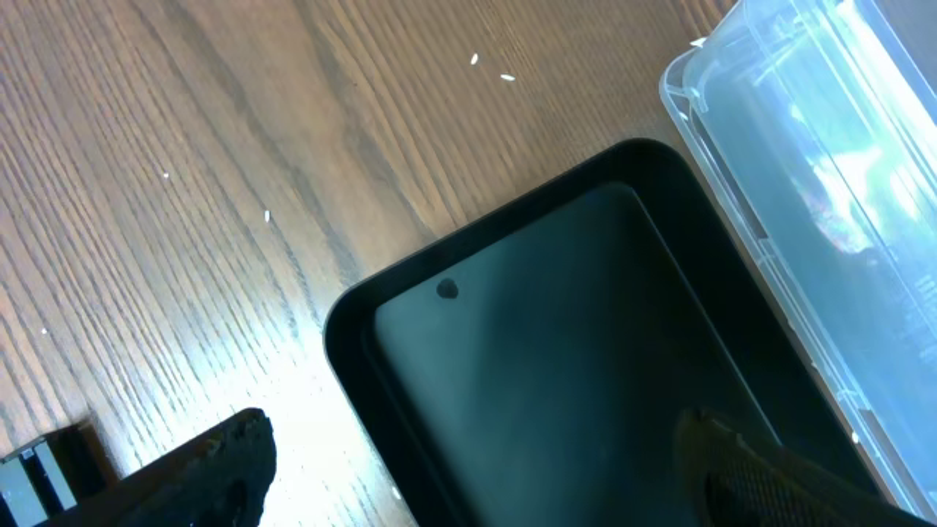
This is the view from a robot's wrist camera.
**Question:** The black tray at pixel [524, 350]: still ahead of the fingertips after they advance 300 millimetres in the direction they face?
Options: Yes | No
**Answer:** No

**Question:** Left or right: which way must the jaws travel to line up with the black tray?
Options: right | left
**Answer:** right

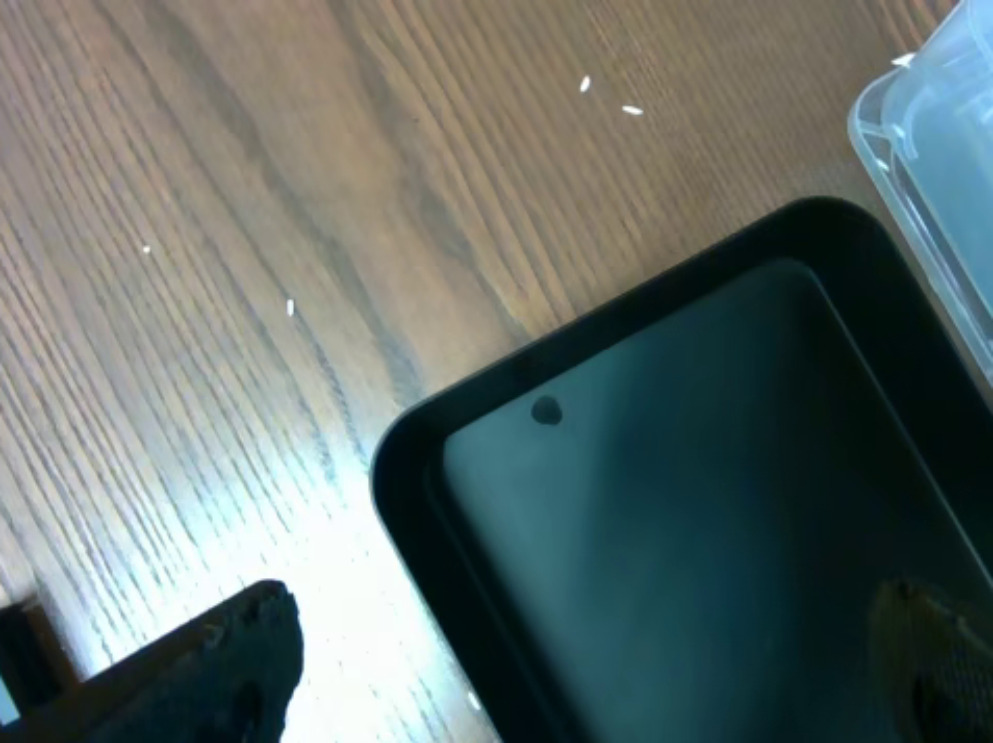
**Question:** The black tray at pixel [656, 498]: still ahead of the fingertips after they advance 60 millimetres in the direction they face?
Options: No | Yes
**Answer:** Yes

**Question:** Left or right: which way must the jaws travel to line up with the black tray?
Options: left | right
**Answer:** right

